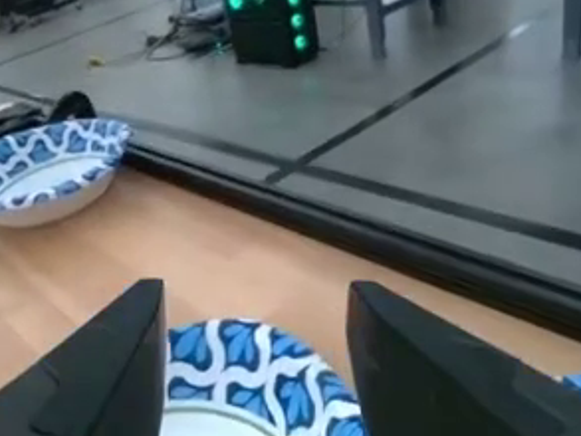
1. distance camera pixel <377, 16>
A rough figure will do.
The distance between the lens and pixel <377, 16> is 11 ft.
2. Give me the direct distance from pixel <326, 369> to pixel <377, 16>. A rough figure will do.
From pixel <326, 369> to pixel <377, 16> it is 11 ft.
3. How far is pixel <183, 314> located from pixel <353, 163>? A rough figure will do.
The distance of pixel <183, 314> from pixel <353, 163> is about 7 ft.
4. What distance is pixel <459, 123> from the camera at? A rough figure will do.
In this image, the depth of pixel <459, 123> is roughly 8 ft.
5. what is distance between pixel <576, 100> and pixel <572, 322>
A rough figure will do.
Measured point to point, pixel <576, 100> and pixel <572, 322> are 8 ft apart.
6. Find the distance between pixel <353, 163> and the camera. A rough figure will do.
The z-distance from the camera to pixel <353, 163> is 8 ft.
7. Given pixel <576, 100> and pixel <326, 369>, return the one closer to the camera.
Comparing how far pixel <576, 100> and pixel <326, 369> are from the camera, the nearer is pixel <326, 369>.
